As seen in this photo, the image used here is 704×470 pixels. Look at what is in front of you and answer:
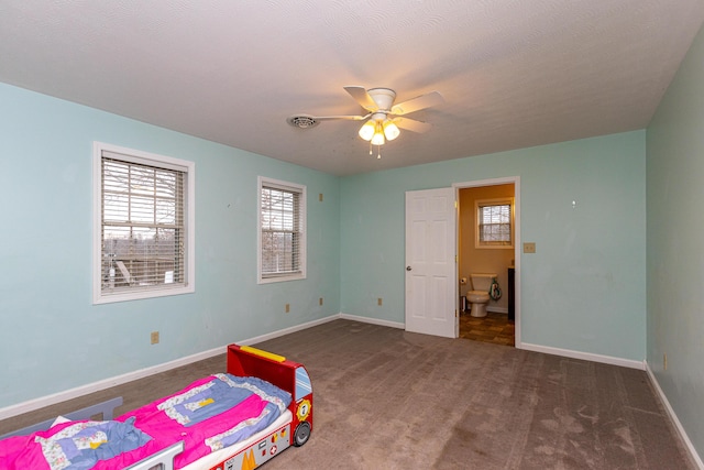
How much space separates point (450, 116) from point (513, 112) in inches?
21.5

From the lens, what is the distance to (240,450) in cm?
181

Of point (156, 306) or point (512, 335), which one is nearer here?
point (156, 306)

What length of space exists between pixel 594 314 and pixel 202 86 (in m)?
4.43

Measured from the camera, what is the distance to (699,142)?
1928mm

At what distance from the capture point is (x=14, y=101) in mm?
2549

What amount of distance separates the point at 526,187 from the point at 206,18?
3793 mm

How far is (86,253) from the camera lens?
2.90 meters

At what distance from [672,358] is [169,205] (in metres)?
4.57

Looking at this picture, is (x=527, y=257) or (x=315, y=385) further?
(x=527, y=257)

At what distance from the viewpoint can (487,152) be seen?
434cm

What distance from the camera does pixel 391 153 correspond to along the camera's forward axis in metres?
4.40

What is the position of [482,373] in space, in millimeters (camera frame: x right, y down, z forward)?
(1288, 1370, 3354)

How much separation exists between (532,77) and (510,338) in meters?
3.48

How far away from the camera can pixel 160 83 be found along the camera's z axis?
2.50 m

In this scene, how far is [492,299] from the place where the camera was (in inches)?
249

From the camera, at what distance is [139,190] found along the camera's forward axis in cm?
335

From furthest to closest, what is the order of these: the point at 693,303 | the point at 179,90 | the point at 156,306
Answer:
the point at 156,306, the point at 179,90, the point at 693,303

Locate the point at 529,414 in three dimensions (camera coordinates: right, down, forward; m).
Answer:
(1.34, 1.35, 2.56)

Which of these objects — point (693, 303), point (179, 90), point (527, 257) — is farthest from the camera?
point (527, 257)

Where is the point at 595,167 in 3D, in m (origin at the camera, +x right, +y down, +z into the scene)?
(2.68, -0.74, 3.73)

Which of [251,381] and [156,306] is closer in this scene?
[251,381]

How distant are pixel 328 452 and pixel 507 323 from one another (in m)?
4.35
